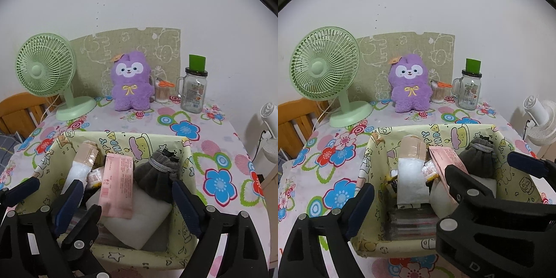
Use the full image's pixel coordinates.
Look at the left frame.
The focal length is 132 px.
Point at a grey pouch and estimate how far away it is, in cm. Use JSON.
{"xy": [156, 173], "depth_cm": 15.3}
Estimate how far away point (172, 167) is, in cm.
14.7
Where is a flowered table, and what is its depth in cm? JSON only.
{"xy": [220, 183], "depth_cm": 20.0}
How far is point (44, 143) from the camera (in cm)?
34.8
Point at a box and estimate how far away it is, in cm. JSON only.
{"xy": [187, 162], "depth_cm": 13.5}
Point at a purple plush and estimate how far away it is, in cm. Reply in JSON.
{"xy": [132, 83], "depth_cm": 37.3}
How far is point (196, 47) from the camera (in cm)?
33.3
